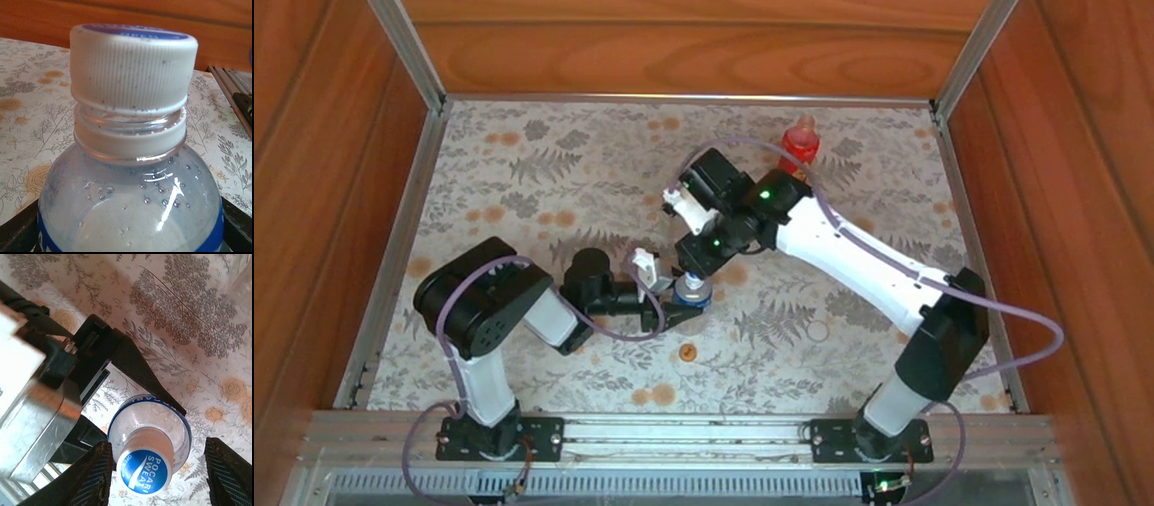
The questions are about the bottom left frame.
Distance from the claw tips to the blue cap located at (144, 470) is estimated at 0.9 inches.
